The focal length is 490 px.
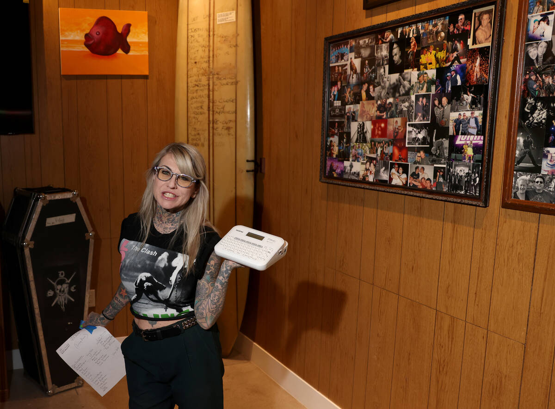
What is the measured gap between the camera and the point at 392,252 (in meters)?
2.08

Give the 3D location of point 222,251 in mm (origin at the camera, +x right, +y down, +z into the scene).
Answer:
(-162, 139, 1443)

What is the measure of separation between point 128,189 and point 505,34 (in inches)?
94.6

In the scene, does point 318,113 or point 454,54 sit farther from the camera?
point 318,113

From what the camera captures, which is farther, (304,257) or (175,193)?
(304,257)

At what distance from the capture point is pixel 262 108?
2.97 meters

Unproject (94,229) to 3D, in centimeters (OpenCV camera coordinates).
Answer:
(-118, 16, 315)

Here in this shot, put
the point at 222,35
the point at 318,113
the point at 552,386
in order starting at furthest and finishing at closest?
the point at 222,35 → the point at 318,113 → the point at 552,386

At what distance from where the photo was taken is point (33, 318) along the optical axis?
2.62 m

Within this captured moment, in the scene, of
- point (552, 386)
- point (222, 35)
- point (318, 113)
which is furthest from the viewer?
point (222, 35)

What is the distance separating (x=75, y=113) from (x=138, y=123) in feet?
1.26

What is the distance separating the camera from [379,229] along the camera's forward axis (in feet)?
7.01

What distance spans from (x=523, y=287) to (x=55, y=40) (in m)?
2.81

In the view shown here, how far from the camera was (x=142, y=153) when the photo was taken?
3211 mm

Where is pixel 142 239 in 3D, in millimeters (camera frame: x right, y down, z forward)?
(-450, 118, 1631)

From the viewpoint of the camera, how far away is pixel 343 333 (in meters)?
2.37

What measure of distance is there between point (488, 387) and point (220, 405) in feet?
3.07

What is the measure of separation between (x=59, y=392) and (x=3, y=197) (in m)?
1.17

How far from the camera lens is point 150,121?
126 inches

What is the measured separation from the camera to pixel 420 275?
196 centimetres

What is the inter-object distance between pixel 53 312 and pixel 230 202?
45.2 inches

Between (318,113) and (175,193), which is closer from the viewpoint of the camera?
(175,193)

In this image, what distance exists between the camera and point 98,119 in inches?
121
